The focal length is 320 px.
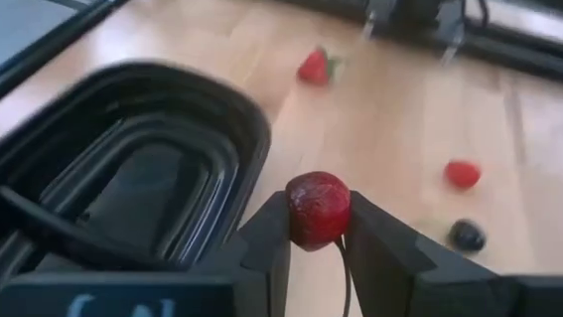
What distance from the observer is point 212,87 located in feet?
0.85

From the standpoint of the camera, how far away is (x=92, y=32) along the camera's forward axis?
0.36m

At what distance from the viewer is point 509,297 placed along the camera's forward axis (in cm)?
3.5

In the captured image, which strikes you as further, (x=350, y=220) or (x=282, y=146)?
(x=282, y=146)

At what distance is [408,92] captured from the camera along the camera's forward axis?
37.0 cm

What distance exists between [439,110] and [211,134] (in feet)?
0.83

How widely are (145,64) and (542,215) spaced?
0.37 meters

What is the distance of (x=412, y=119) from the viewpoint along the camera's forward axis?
1.128 ft

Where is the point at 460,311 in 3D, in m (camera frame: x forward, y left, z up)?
(0.044, -0.024, -0.021)

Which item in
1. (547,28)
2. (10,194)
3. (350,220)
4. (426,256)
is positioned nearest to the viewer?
(426,256)

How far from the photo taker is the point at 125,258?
7.12 inches

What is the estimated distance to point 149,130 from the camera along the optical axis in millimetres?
266

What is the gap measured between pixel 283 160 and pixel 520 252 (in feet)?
0.70

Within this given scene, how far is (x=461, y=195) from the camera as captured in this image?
0.29m

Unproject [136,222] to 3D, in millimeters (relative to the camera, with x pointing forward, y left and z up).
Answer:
(231, 105, -46)

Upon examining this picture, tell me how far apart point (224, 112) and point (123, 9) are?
0.794 ft

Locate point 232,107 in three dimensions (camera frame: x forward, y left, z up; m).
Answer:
(0.261, 0.040, 0.041)

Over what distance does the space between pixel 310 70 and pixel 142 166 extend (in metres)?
0.20

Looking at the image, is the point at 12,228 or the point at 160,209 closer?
the point at 12,228

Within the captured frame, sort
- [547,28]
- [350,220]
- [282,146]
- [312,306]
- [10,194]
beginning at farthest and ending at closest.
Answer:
[547,28] → [282,146] → [312,306] → [10,194] → [350,220]

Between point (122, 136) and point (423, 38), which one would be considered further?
point (423, 38)

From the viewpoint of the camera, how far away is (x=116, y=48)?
348mm
